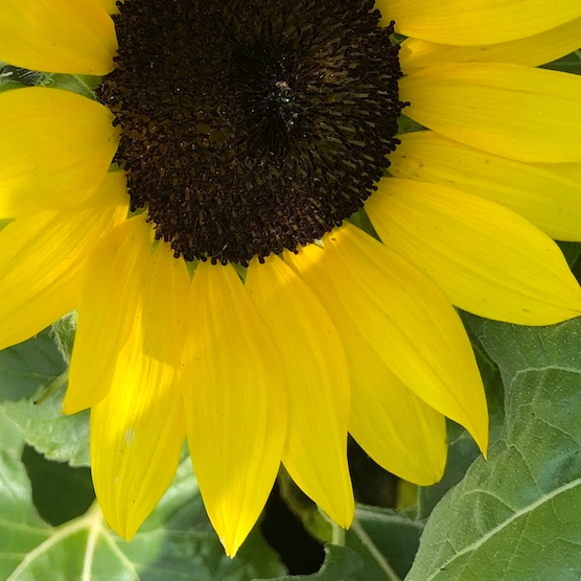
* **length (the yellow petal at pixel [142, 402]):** 5.1 cm
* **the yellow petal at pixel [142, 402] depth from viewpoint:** 27.0 cm
